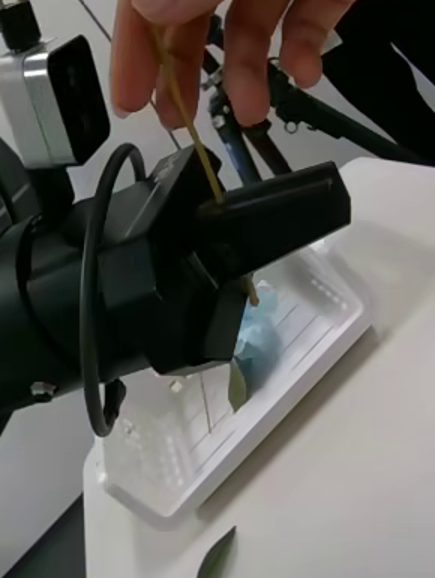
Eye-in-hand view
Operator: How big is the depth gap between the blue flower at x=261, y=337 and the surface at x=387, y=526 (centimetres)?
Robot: 27.4
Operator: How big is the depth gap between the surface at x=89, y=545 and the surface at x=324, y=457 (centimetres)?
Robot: 25.5
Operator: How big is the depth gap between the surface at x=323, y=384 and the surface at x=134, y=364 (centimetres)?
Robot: 42.6
